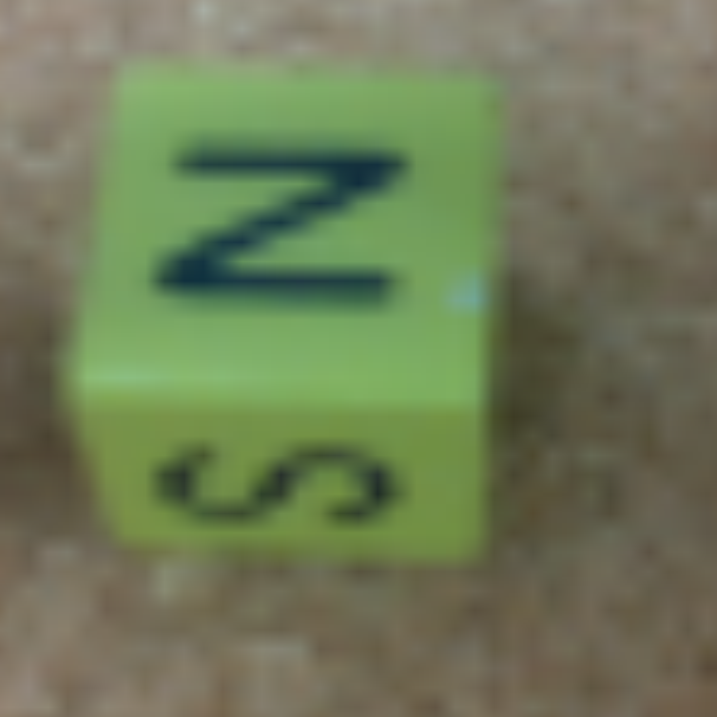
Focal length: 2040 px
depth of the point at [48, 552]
7.7 in
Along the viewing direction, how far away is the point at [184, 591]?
7.6 in
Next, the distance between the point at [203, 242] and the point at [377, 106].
0.8 in
